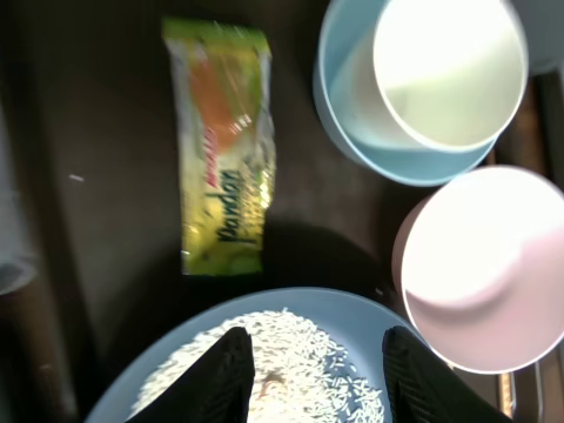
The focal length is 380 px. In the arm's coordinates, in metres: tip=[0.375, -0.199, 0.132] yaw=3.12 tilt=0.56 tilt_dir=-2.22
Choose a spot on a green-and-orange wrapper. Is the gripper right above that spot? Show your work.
Green-and-orange wrapper: pixel (223, 148)
Spot straight below the gripper: (233, 268)
Gap right in the image ~ -0.007 m
Gap up in the image ~ 0.066 m
Image right, in the arm's axes = (cos(yaw), sin(yaw)) = (cos(3.12), sin(3.12)) = (-1.000, 0.022)
Image up, in the arm's axes = (-sin(yaw), cos(yaw)) = (-0.022, -1.000)
Move = gap right * image right + gap up * image up = -0.007 * (-1.000, 0.022) + 0.066 * (-0.022, -1.000) = (0.006, -0.066) m
Goal = tip + move = (0.375, -0.199) + (0.006, -0.066) = (0.381, -0.265) m
Distance to move = sqrt(0.006**2 + (-0.066)**2) = 0.066 m
Lined up (within 0.02 m)? 0.066 >= 0.02, so no
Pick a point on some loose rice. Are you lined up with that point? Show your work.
Loose rice: pixel (287, 351)
Spot straight below the gripper: (233, 268)
Gap right in the image ~ 0.032 m
Gap up in the image ~ -0.052 m
Image right, in the arm's axes = (cos(yaw), sin(yaw)) = (cos(3.12), sin(3.12)) = (-1.000, 0.022)
Image up, in the arm's axes = (-sin(yaw), cos(yaw)) = (-0.022, -1.000)
Move = gap right * image right + gap up * image up = 0.032 * (-1.000, 0.022) + (-0.052) * (-0.022, -1.000) = (-0.031, 0.053) m
Goal = tip + move = (0.375, -0.199) + (-0.031, 0.053) = (0.344, -0.146) m
Distance to move = sqrt((-0.031)**2 + 0.053**2) = 0.061 m
Lined up (within 0.02 m)? 0.061 >= 0.02, so no
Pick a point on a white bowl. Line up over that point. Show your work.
White bowl: pixel (494, 270)
Spot straight below the gripper: (233, 268)
Gap right in the image ~ 0.181 m
Gap up in the image ~ -0.008 m
Image right, in the arm's axes = (cos(yaw), sin(yaw)) = (cos(3.12), sin(3.12)) = (-1.000, 0.022)
Image up, in the arm's axes = (-sin(yaw), cos(yaw)) = (-0.022, -1.000)
Move = gap right * image right + gap up * image up = 0.181 * (-1.000, 0.022) + (-0.008) * (-0.022, -1.000) = (-0.181, 0.012) m
Goal = tip + move = (0.375, -0.199) + (-0.181, 0.012) = (0.194, -0.187) m
Distance to move = sqrt((-0.181)**2 + 0.012**2) = 0.181 m
Lined up before the move (within 0.02 m)? 0.181 >= 0.02, so no
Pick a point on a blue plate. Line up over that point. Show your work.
Blue plate: pixel (146, 364)
Spot straight below the gripper: (233, 268)
Gap right in the image ~ -0.045 m
Gap up in the image ~ -0.046 m
Image right, in the arm's axes = (cos(yaw), sin(yaw)) = (cos(3.12), sin(3.12)) = (-1.000, 0.022)
Image up, in the arm's axes = (-sin(yaw), cos(yaw)) = (-0.022, -1.000)
Move = gap right * image right + gap up * image up = -0.045 * (-1.000, 0.022) + (-0.046) * (-0.022, -1.000) = (0.046, 0.045) m
Goal = tip + move = (0.375, -0.199) + (0.046, 0.045) = (0.421, -0.154) m
Distance to move = sqrt(0.046**2 + 0.045**2) = 0.064 m
Lined up before the move (within 0.02 m)? 0.064 >= 0.02, so no
